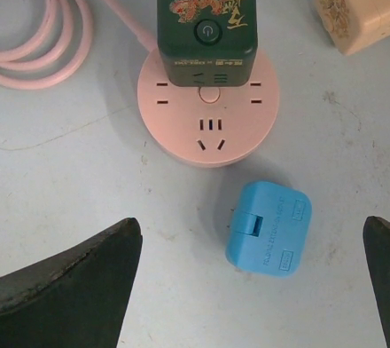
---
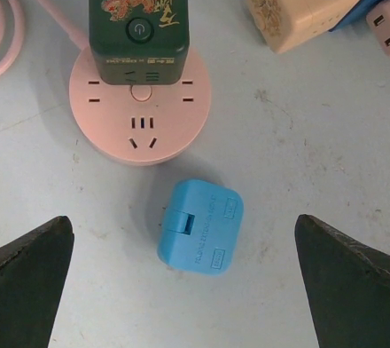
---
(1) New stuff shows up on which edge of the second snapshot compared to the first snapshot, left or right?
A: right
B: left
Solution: A
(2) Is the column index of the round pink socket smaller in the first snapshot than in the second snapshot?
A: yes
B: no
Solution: B
